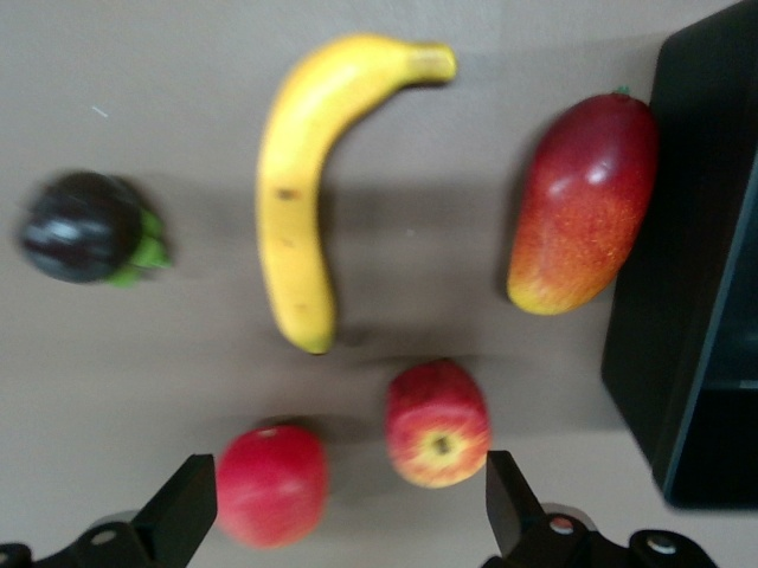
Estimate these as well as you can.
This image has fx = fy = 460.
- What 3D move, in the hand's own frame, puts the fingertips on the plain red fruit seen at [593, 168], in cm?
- right by 10.9 cm, then up by 11.4 cm, then forward by 6.0 cm
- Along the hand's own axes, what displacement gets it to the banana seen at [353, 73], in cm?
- left by 0.4 cm, then up by 16.1 cm, then forward by 7.1 cm
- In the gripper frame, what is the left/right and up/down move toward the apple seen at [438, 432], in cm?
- right by 4.2 cm, then down by 2.9 cm
